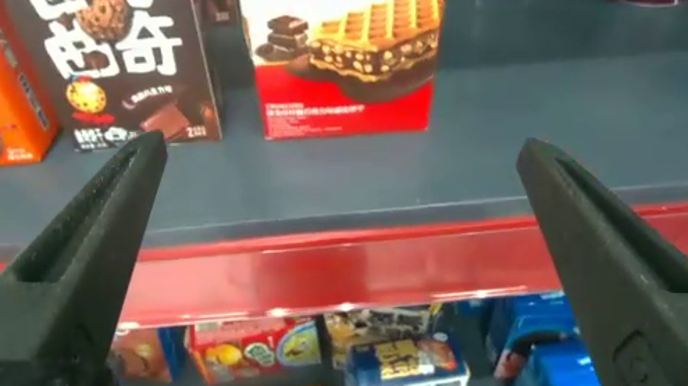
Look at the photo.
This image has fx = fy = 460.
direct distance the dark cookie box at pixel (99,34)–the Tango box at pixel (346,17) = 12.4 cm
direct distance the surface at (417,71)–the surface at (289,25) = 7.3 cm
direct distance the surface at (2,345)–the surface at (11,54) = 23.2 cm
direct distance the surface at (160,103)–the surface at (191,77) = 2.5 cm
